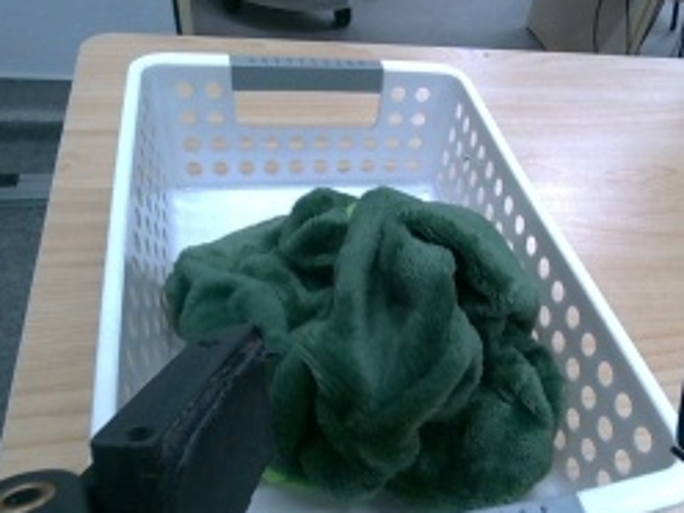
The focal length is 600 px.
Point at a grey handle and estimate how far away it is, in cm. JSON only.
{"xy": [260, 73], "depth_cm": 30.4}
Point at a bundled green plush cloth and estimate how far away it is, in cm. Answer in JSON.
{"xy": [379, 282], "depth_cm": 19.9}
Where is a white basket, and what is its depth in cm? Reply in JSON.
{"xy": [216, 172], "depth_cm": 33.4}
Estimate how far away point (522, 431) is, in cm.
22.1
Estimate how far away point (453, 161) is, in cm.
34.0
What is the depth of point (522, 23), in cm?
181.4
